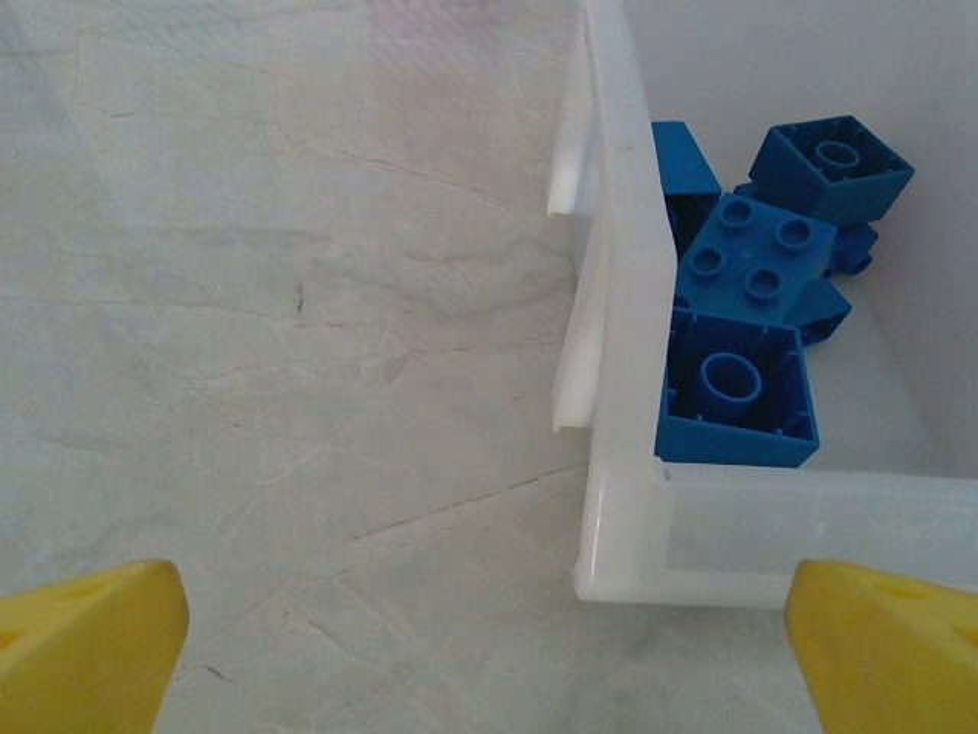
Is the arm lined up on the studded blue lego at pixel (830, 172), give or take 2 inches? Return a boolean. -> False
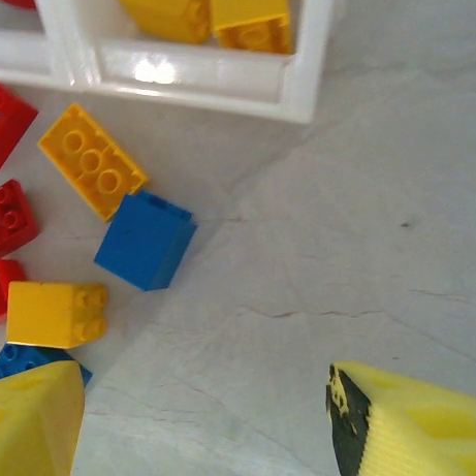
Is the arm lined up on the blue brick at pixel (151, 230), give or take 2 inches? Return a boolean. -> True
